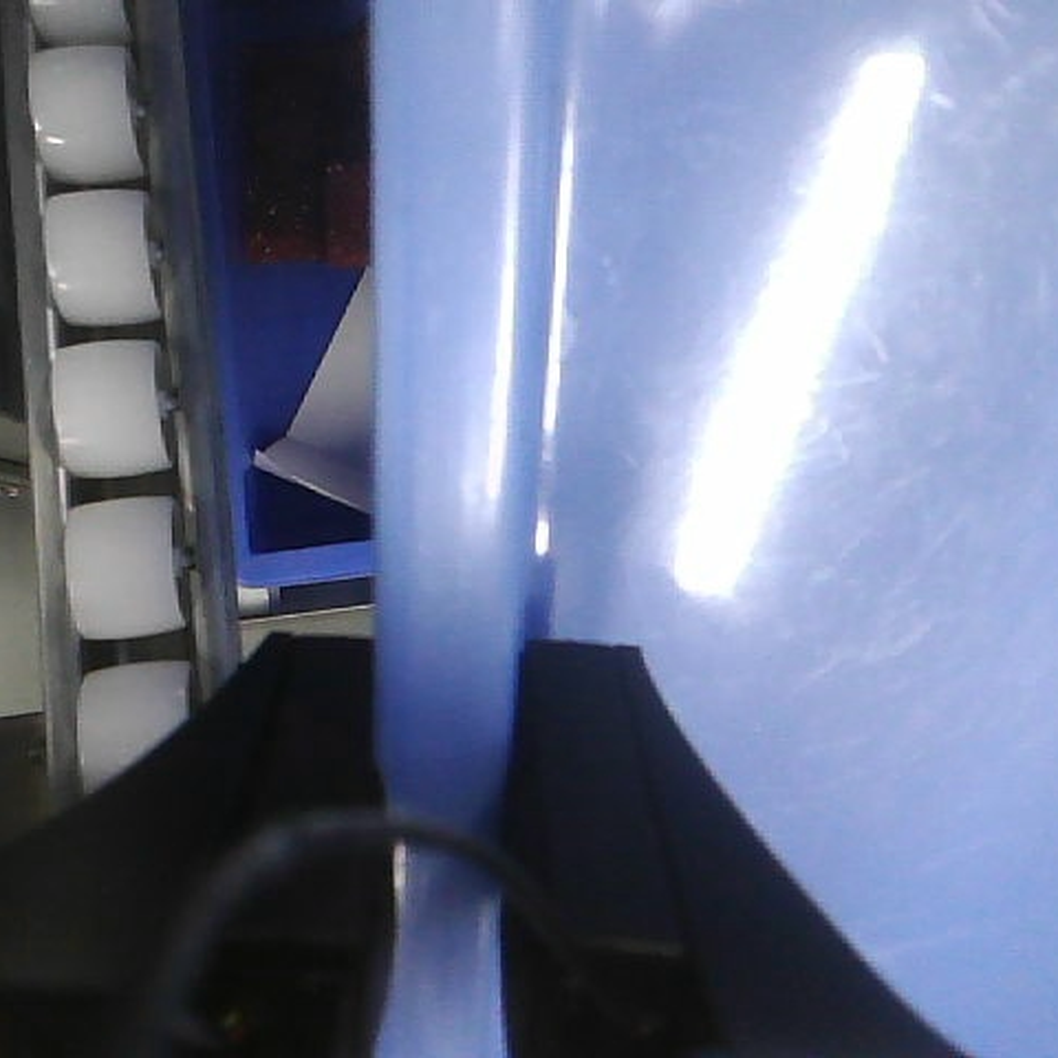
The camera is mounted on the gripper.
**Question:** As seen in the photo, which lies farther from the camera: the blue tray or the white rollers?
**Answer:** the white rollers

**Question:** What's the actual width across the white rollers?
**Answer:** 1.0 inches

